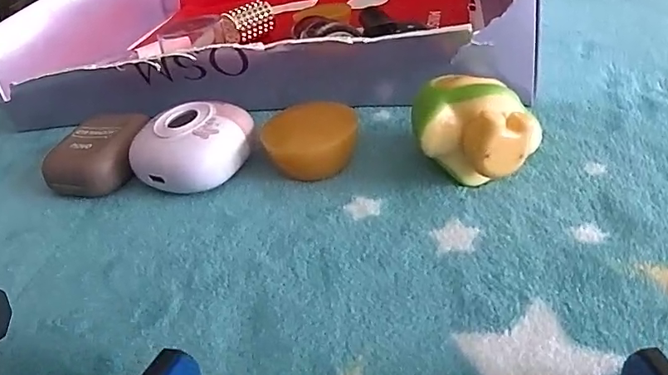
Left/right direction to push the green-hooded bear figurine to the box at (50, 56): left.
Pushing the green-hooded bear figurine to the box at (50, 56) moves it, in depth from the camera, farther
The vertical direction in the picture that takes the green-hooded bear figurine to the box at (50, 56) is up.
